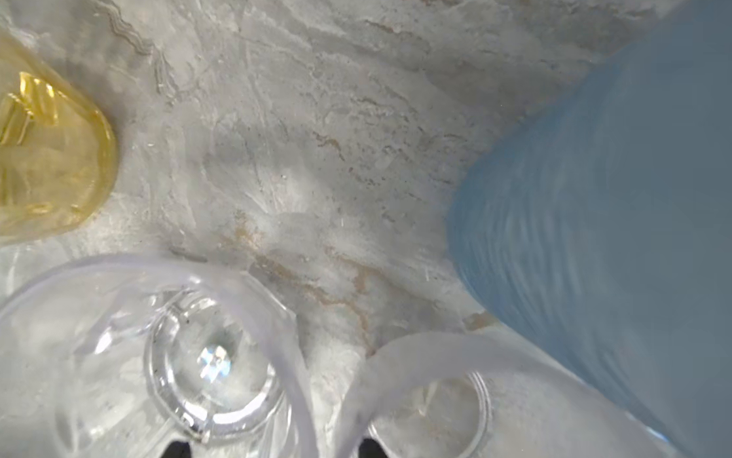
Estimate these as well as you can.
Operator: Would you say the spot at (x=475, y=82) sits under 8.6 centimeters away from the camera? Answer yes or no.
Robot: no
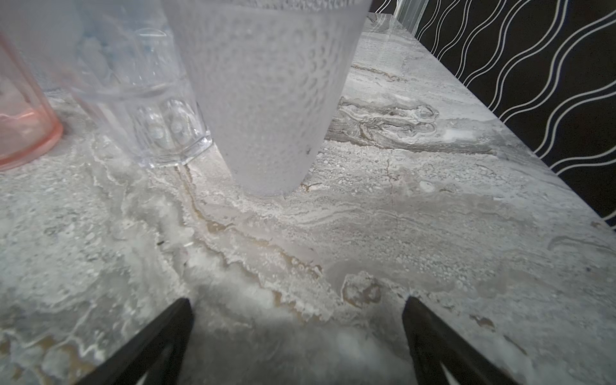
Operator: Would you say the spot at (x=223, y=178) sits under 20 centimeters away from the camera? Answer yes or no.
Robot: yes
